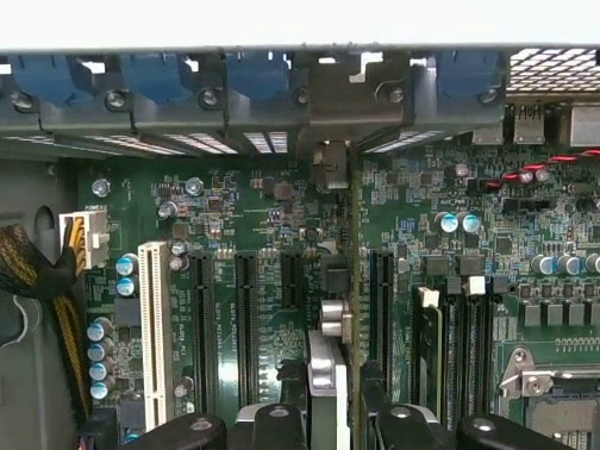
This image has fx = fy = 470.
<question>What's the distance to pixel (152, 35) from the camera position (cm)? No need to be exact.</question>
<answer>6 cm.</answer>
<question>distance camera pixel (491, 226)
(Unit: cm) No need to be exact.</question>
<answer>22 cm.</answer>
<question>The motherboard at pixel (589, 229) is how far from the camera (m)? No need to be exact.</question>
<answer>0.22 m.</answer>
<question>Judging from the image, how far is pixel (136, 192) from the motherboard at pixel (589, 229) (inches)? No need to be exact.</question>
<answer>8 in.</answer>
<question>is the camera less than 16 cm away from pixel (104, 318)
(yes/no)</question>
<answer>No.</answer>
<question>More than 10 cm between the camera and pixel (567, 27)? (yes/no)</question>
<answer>No.</answer>
